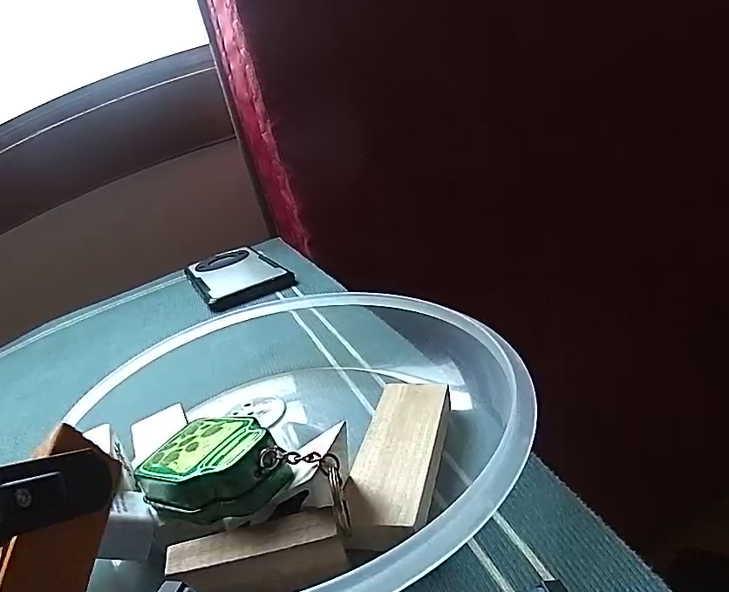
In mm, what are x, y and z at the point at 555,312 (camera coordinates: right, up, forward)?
(236, -13, 646)

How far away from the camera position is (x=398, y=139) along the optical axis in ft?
1.750

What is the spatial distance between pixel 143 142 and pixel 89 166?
81 millimetres

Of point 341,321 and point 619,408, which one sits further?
point 619,408

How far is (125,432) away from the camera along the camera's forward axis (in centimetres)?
26.3

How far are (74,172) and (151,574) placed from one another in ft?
2.126

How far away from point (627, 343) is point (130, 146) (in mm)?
745

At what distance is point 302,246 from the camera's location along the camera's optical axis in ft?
1.848

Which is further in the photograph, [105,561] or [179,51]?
[179,51]

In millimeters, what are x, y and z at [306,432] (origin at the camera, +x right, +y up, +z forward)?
(-28, -65, 249)

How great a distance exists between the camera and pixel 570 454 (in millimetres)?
719

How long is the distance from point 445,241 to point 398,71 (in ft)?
0.624

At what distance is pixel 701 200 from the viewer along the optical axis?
70.7 centimetres

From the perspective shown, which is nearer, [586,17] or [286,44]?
[286,44]

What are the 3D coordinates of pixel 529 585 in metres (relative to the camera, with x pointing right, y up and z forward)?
(0.055, -0.092, 0.150)

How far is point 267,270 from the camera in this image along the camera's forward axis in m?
0.485

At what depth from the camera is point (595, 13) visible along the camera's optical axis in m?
0.573

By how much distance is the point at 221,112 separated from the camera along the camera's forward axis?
2.351 feet

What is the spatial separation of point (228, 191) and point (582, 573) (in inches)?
27.23

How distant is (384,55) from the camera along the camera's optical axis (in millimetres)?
508

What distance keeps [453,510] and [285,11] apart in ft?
1.589

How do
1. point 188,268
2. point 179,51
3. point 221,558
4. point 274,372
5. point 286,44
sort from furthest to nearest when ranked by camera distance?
1. point 179,51
2. point 188,268
3. point 286,44
4. point 274,372
5. point 221,558

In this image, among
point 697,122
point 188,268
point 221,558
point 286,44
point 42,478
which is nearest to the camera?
point 42,478
